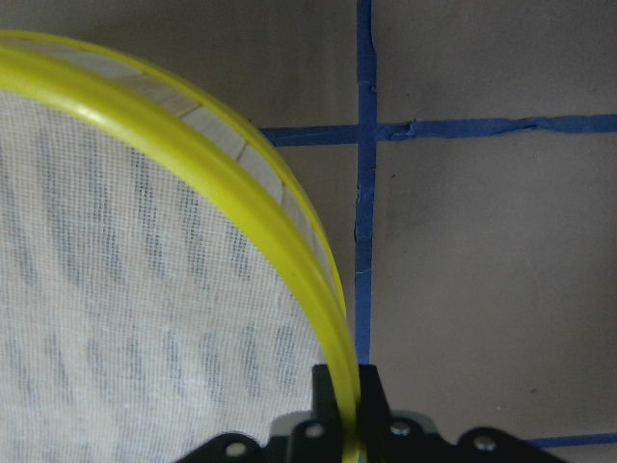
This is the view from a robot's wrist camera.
1. Guess how far pixel (588,63) is from the lens.
Options: 23.2 cm | 13.4 cm
23.2 cm
2. Distance of pixel (246,270) from the lens?
Options: 4.6 cm | 14.1 cm | 8.0 cm | 24.7 cm
14.1 cm
3. So which is further, pixel (67,141) or pixel (521,46)?
Options: pixel (521,46) | pixel (67,141)
pixel (521,46)
4. What depth does the camera see pixel (497,256) at?
Options: 14.2 cm | 27.3 cm
27.3 cm
5. Tell me how far into the scene pixel (118,105) sits, measured from the camera.
Options: 9.3 cm | 14.0 cm
9.3 cm
6. Pixel (588,63) from pixel (246,270), distance?
Options: 21.3 cm | 39.6 cm
21.3 cm
7. Distance of pixel (487,178) relative to pixel (67,141)?
Options: 7.1 cm | 4.1 cm | 12.2 cm | 21.1 cm
21.1 cm
8. Give the depth of pixel (487,178) relative to the camera.
Options: 13.3 cm | 25.3 cm
25.3 cm
